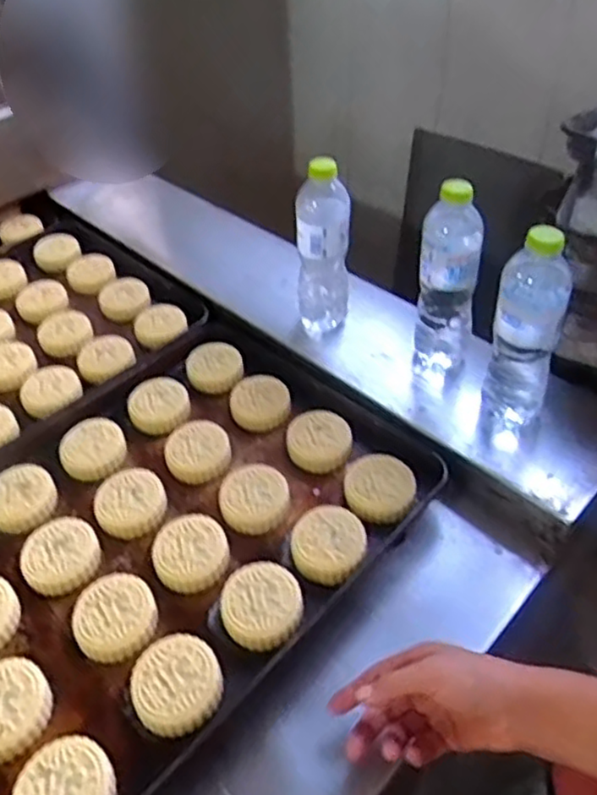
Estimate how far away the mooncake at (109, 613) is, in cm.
60.5
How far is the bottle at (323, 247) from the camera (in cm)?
82.5
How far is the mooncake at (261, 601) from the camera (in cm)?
60.3
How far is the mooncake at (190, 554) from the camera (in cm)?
65.3
